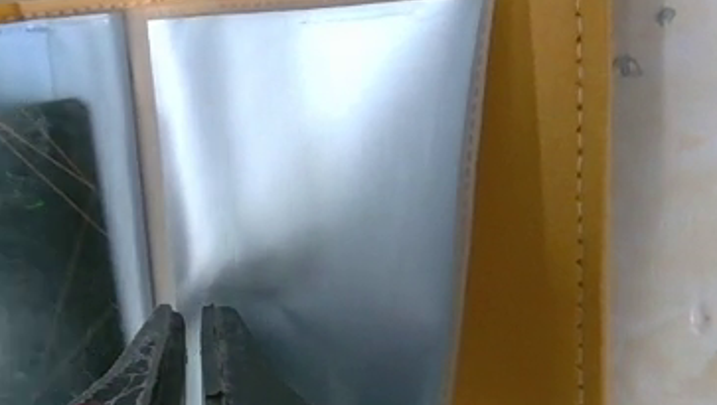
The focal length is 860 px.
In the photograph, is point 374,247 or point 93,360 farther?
point 93,360

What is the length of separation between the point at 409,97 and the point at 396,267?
26mm

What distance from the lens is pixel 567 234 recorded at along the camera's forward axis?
0.126 m

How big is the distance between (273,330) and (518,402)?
0.040 meters

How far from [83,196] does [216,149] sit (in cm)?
2.8

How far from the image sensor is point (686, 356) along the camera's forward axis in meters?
0.126

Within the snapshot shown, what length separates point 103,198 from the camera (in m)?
0.150

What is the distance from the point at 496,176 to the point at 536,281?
16mm

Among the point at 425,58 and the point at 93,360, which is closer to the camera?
the point at 425,58

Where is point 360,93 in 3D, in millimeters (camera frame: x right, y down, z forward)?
(0, -16, 129)

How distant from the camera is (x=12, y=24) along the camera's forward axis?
5.82 inches

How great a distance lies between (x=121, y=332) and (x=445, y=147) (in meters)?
0.072

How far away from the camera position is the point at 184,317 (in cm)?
15.0

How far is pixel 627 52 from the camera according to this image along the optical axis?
0.121 metres

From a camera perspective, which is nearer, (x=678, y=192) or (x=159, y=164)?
(x=678, y=192)

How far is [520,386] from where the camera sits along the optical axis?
13.3 centimetres

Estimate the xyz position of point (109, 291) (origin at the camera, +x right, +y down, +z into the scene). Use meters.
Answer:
(-0.046, 0.017, 0.154)

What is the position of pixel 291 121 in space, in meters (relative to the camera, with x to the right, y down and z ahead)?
(-0.011, -0.013, 0.135)

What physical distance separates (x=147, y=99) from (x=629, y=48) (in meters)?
0.077

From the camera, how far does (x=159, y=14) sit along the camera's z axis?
0.143m

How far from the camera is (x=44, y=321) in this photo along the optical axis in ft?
0.496
